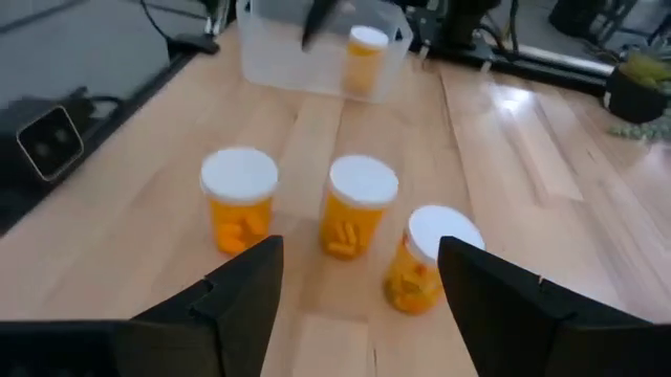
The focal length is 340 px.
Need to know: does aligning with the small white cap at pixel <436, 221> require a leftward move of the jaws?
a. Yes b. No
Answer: b
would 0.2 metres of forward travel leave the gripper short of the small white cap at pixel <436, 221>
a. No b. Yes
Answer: a
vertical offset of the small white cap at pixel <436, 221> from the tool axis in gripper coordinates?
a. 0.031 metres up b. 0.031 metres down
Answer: b
